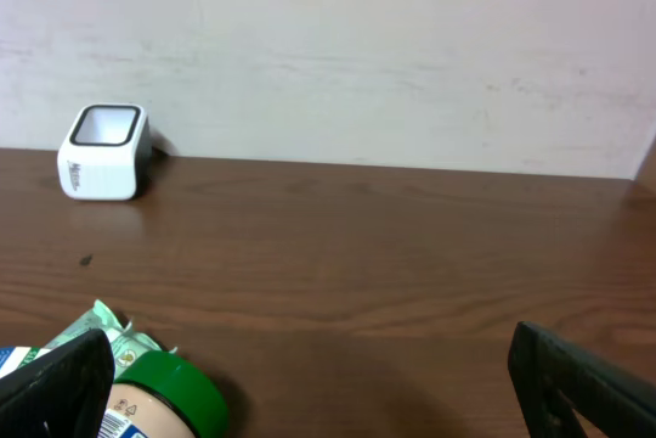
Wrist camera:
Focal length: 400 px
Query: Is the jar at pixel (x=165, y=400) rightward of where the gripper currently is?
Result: No
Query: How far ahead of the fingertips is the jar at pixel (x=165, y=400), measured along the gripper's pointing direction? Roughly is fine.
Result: Approximately 7 centimeters.
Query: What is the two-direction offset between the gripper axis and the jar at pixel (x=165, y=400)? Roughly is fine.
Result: Left 7 centimeters, then down 9 centimeters.
